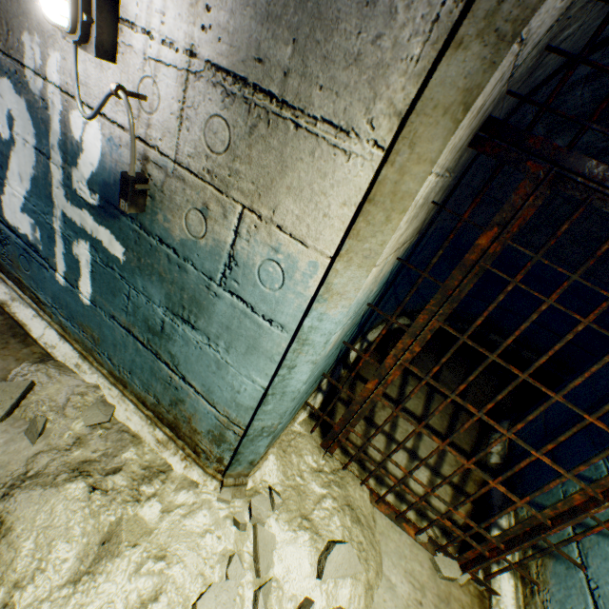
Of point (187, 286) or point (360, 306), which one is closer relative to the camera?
point (187, 286)

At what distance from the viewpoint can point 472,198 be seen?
10.4 ft

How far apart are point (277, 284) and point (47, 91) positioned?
53.4 inches

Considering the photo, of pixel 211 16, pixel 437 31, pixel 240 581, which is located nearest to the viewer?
pixel 437 31

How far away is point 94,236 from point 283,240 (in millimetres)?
1095

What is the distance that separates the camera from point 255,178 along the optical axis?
98 cm

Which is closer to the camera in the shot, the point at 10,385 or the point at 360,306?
the point at 360,306

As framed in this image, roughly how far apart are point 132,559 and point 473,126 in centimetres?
216

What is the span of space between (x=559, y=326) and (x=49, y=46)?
6.41m

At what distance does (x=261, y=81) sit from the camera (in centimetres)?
88

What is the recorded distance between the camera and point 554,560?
5.84 ft

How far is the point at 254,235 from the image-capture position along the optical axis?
1.06m

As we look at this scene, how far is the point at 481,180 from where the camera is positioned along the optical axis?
9.93 feet

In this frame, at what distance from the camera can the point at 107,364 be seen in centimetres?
189

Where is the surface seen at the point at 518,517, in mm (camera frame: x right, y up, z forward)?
(1557, -1550, 2219)

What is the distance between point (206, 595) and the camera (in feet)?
4.25

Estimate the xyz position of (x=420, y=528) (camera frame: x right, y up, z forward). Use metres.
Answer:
(0.77, -1.48, 2.02)

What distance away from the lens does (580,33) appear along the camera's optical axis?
4.26 feet

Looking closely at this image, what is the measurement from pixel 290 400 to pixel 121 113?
133cm

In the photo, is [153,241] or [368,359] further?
[368,359]

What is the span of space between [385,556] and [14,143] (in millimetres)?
3116

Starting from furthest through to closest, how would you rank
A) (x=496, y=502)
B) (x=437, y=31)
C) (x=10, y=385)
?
(x=496, y=502)
(x=10, y=385)
(x=437, y=31)

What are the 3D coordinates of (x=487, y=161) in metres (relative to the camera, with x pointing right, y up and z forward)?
(1.61, 1.26, 2.68)
